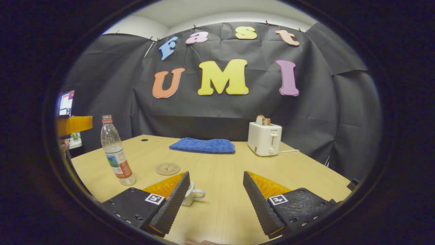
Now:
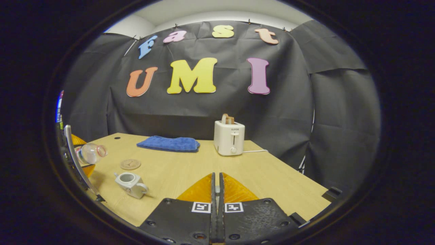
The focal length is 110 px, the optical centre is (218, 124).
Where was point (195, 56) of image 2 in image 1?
[224, 57]
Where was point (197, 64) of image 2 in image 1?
[227, 66]
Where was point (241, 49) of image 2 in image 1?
[267, 50]
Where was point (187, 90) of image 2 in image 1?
[219, 91]
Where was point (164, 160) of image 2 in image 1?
[204, 163]
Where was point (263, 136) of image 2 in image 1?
[293, 137]
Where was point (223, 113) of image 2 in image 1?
[258, 114]
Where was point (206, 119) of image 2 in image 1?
[239, 120]
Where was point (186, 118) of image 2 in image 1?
[220, 119]
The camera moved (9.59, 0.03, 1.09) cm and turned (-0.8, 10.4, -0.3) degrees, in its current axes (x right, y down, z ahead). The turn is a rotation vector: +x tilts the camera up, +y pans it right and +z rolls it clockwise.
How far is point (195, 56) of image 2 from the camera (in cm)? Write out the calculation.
In image 1: (224, 57)
Lens distortion: too large to triangulate
Depth ≈ 70.3 cm
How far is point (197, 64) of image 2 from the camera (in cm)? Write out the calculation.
In image 1: (227, 66)
Lens distortion: too large to triangulate
Depth ≈ 70.8 cm
